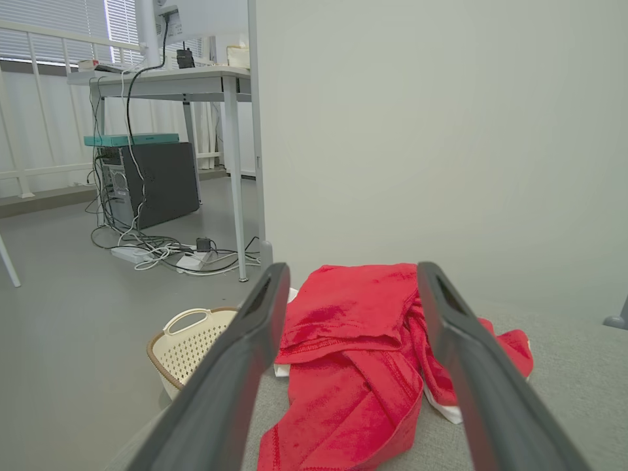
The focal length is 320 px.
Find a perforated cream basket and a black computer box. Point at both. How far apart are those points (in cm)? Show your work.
Perforated cream basket: pixel (178, 347), depth ≈ 73.7 cm
Black computer box: pixel (164, 159), depth ≈ 179.6 cm
Offset in the image plane ≈ 101.9 cm
Depth offset = 179.6 − 73.7 = 105.9 cm
Total distance = √(offset in the image plane² + depth offset²) = √(101.9² + 105.9²) = 147.0 cm
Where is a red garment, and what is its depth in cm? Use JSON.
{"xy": [356, 347], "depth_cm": 27.2}
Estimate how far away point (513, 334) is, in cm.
35.1
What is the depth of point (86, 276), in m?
1.262
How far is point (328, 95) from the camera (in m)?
0.786
